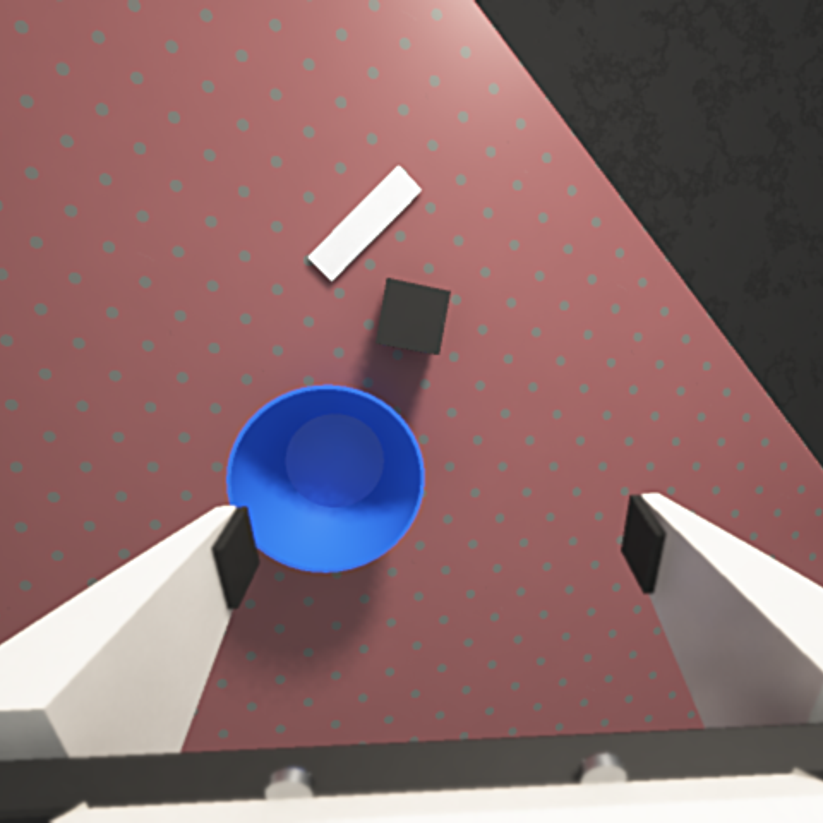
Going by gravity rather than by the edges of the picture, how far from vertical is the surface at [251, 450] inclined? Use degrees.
20°.
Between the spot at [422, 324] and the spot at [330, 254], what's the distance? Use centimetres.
8.2 centimeters.
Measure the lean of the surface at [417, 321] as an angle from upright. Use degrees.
90°.
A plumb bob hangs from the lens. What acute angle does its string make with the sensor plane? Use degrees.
81°.
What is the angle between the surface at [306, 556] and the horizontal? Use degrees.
75°.
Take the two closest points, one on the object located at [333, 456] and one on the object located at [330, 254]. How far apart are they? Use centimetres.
7.8 centimeters.
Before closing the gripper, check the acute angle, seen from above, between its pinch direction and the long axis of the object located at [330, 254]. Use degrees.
44°.
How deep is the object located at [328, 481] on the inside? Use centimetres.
5.0 centimeters.
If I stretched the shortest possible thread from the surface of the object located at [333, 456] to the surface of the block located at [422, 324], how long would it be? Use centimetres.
3.2 centimeters.
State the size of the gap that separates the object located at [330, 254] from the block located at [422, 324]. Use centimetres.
2.6 centimeters.
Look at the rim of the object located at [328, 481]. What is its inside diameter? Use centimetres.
10.9 centimeters.
